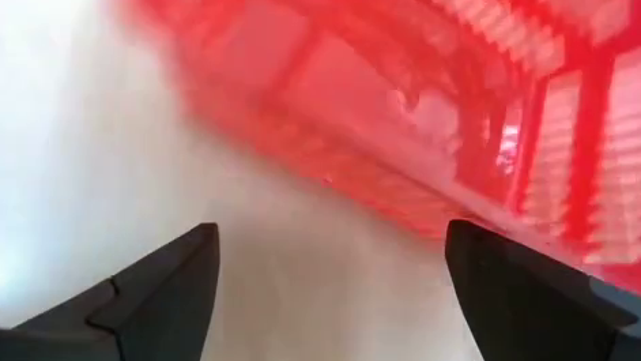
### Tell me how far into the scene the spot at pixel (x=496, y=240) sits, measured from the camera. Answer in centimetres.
9.5

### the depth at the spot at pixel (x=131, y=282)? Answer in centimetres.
7.1

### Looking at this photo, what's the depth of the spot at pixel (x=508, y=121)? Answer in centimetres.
18.4

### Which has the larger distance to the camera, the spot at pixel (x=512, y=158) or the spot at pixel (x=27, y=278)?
spot at pixel (x=512, y=158)

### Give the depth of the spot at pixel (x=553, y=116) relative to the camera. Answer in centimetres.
19.5

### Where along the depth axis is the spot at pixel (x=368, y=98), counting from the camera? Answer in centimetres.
16.0

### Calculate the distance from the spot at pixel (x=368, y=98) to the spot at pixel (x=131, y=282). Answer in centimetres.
11.1

